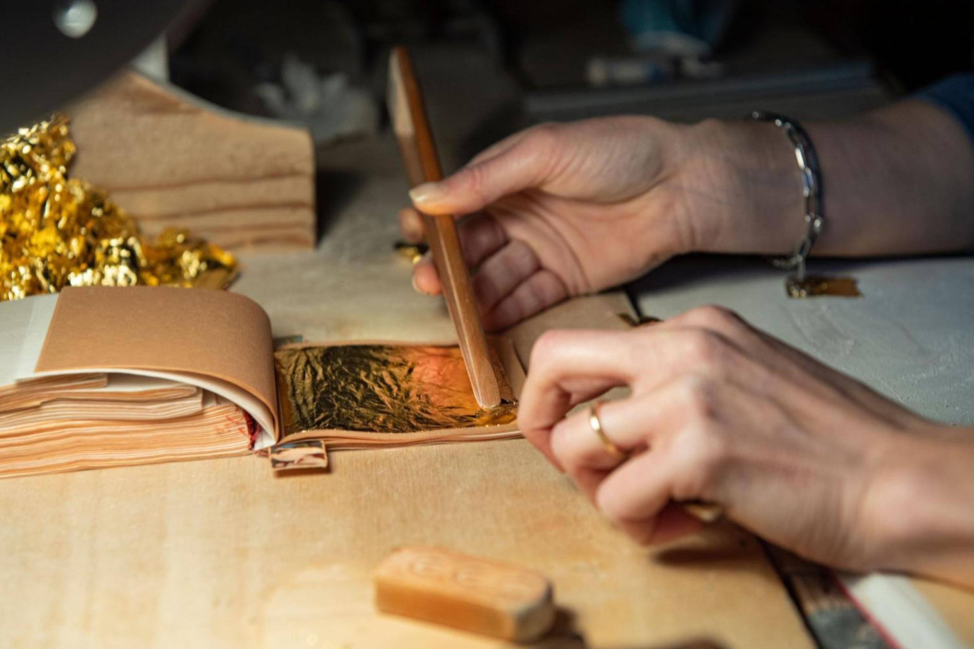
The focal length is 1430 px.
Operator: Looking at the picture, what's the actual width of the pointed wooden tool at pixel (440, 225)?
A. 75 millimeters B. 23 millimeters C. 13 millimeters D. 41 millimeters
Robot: C
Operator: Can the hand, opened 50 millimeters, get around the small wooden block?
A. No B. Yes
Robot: B
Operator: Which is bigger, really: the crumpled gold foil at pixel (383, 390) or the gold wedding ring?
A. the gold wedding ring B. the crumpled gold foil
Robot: B
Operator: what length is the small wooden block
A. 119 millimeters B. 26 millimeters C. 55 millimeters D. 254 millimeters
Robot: C
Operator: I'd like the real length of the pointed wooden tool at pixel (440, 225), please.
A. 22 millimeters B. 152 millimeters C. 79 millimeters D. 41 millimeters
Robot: B
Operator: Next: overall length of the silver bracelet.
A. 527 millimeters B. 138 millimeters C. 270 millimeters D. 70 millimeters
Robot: D
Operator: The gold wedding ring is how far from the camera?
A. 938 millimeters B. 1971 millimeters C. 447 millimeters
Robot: C
